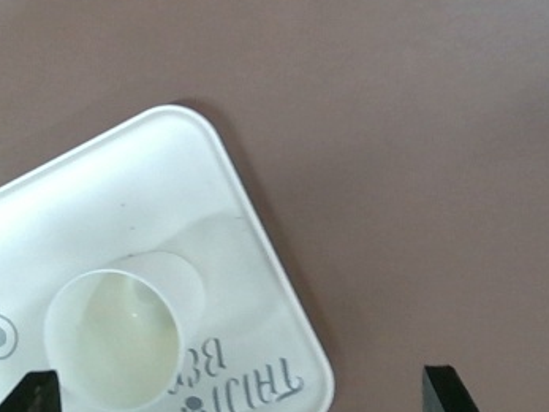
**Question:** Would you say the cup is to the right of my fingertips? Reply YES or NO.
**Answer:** NO

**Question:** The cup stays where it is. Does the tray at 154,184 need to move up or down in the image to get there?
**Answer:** down

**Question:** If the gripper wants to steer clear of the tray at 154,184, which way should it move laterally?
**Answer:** right

